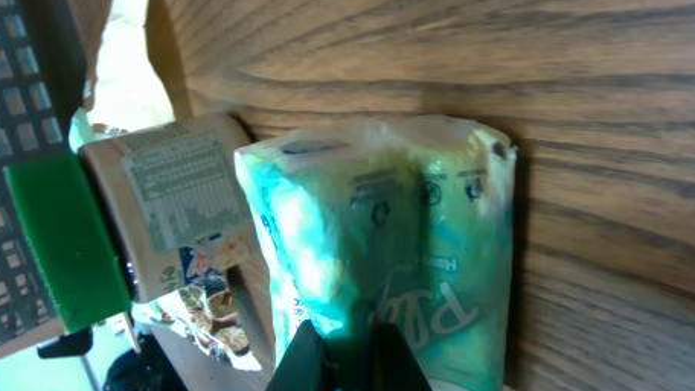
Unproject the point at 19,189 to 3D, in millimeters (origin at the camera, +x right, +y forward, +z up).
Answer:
(-108, 165, 2)

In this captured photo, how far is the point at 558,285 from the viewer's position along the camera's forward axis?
97mm

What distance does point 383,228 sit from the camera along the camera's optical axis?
3.38 inches

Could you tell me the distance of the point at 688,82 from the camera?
0.07 metres

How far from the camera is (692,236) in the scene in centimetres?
7.3

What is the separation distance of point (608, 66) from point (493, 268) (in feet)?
0.14

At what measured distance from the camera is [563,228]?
0.09m

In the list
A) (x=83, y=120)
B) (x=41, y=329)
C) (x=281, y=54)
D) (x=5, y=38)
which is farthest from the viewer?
(x=41, y=329)

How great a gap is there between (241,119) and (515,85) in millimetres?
140

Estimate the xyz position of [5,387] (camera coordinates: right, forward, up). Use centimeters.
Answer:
(-149.3, 224.7, -83.7)

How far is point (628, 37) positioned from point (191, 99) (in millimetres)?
224

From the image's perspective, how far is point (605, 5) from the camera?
7.2 centimetres

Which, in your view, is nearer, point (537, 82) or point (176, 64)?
point (537, 82)

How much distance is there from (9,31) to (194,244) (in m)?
0.43

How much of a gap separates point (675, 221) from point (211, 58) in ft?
0.62

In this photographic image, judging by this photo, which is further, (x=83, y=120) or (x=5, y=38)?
(x=5, y=38)

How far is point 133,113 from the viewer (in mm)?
257

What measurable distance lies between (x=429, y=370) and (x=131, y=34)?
0.21 metres

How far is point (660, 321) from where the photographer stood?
8.2 centimetres

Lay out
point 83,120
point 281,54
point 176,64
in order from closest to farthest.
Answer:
point 281,54, point 176,64, point 83,120

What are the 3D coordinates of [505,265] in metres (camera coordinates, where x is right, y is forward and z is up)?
(0.032, 0.099, -0.014)

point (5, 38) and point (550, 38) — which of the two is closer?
point (550, 38)

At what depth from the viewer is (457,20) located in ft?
0.32
